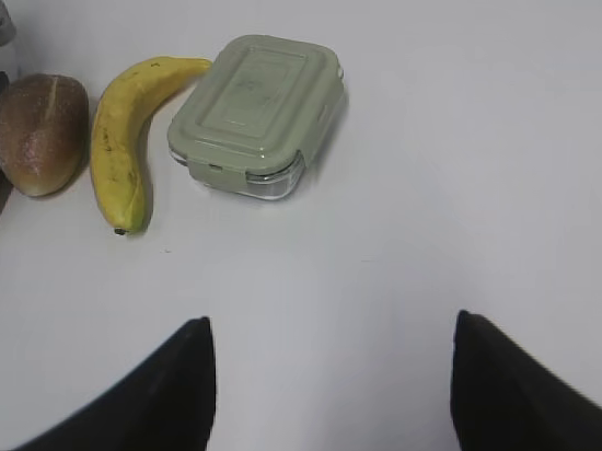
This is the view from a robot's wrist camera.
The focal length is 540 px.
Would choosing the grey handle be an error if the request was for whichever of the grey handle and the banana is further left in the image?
no
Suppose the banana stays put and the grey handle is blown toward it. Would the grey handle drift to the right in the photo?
yes
